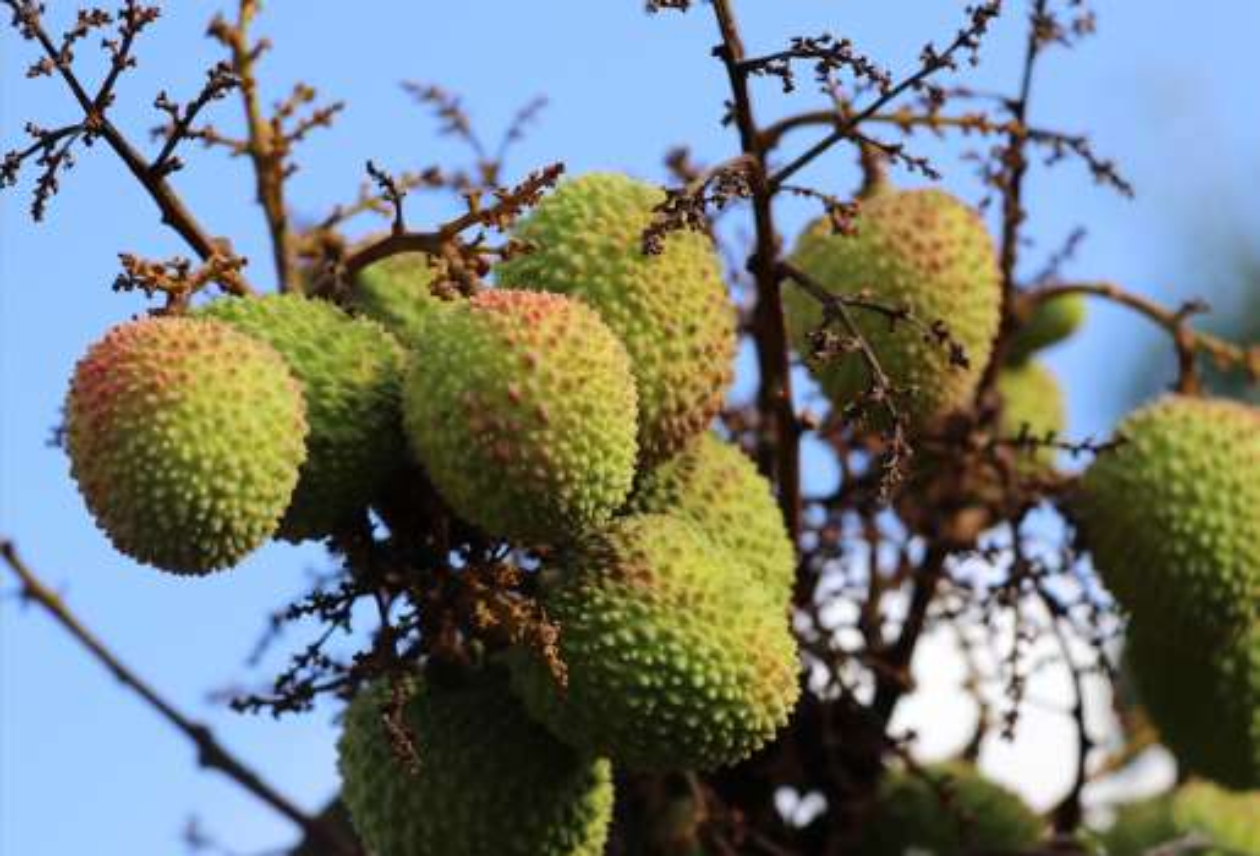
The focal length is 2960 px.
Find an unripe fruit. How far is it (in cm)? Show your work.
Position in the image: (637, 299)
Edges: (563, 184), (715, 414)
Apparent size = sqrt((715 - 563)**2 + (414 - 184)**2) = 276 px
Actual size ~ 3.1 cm
Distance = focal length * actual size / apparent size = 2960 * 3.1 / 276 = 33.2 cm
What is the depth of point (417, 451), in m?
0.321
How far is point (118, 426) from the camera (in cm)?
30.8
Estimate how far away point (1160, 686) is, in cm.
39.6
